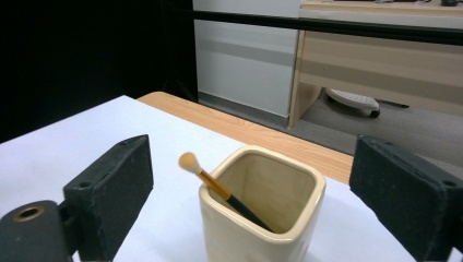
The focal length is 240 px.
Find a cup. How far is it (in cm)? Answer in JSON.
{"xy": [275, 183], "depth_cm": 22.7}
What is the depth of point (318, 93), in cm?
190.6
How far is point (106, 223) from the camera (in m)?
0.06
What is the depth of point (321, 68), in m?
1.32
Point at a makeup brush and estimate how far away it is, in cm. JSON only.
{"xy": [188, 163], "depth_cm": 16.6}
